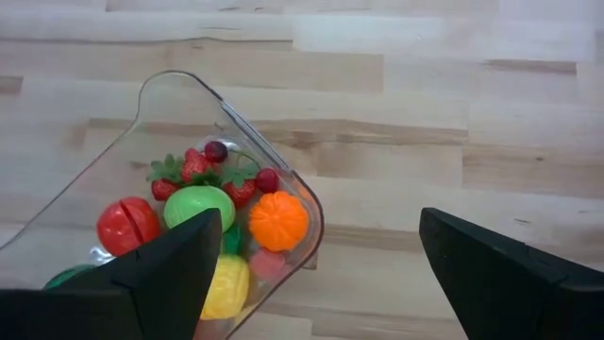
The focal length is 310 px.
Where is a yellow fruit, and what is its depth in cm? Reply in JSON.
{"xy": [227, 293], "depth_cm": 24.7}
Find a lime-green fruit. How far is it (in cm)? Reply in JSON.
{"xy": [192, 199], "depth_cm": 26.2}
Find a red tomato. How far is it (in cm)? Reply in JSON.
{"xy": [128, 227], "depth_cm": 27.2}
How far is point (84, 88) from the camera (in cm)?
34.9
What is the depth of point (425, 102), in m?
0.303
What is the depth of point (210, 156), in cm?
29.4
